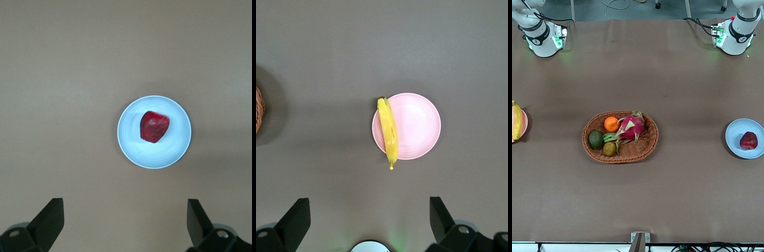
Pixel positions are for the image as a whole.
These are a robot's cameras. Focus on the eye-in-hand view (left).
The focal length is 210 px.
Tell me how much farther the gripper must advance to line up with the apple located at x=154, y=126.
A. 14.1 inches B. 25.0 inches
A. 14.1 inches
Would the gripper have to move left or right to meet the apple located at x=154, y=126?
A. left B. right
B. right
